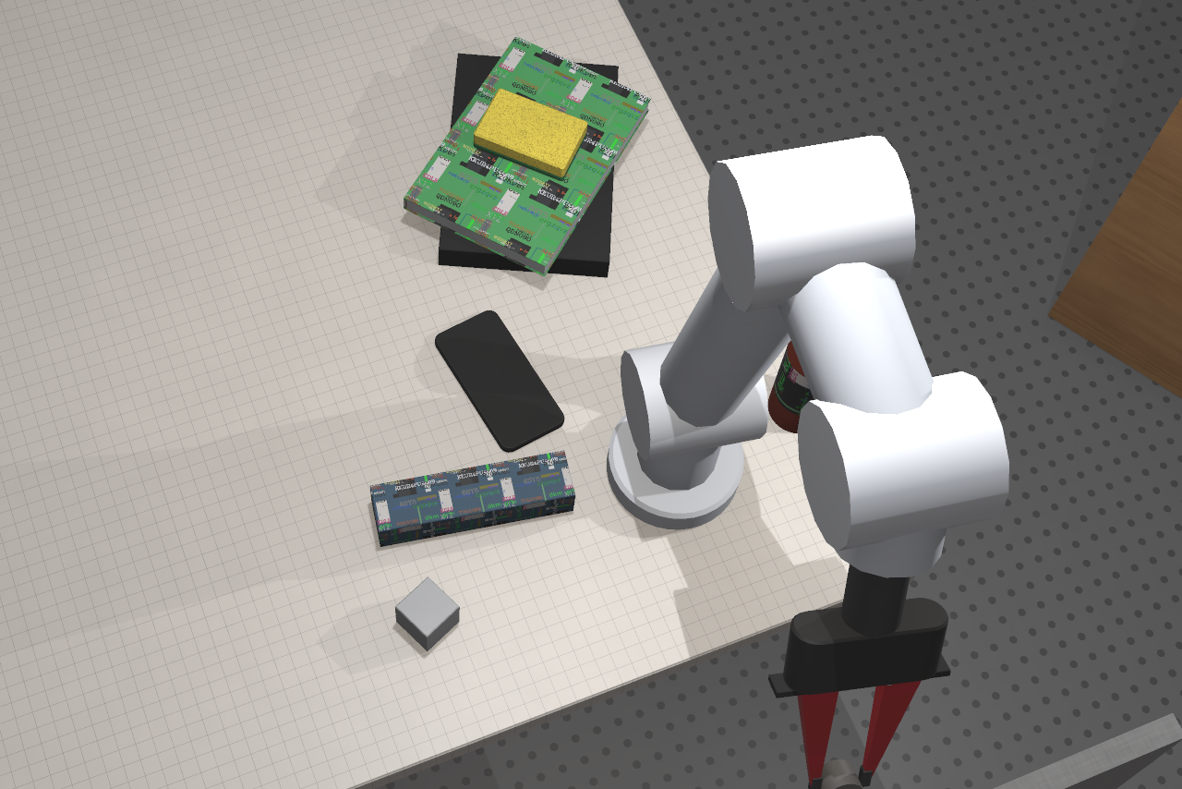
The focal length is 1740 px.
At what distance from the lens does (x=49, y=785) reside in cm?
154.1

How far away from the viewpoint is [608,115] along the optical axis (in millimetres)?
1850

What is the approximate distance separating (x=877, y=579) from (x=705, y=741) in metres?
1.18

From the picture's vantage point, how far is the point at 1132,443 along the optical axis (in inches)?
101.70

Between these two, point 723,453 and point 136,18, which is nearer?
point 723,453

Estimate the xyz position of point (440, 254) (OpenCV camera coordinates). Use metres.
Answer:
(-0.155, -0.144, 1.793)

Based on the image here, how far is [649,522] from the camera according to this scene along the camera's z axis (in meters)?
1.69

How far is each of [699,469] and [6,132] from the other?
0.83m

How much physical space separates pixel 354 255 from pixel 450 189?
12.2 centimetres

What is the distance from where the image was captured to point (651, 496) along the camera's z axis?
1.67m

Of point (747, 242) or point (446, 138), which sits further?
point (446, 138)

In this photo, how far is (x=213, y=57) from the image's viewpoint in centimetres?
191.3

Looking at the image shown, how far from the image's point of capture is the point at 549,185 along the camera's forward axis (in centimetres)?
180.5

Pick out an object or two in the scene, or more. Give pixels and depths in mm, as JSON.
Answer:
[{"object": "phone", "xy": [499, 381], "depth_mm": 1747}, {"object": "book", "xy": [516, 193], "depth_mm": 1797}]

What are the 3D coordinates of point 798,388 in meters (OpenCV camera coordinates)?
(0.200, -0.006, 1.675)

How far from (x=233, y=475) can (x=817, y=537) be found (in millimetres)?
573

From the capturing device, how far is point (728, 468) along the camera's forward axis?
169.1 centimetres

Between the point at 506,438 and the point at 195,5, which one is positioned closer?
the point at 506,438
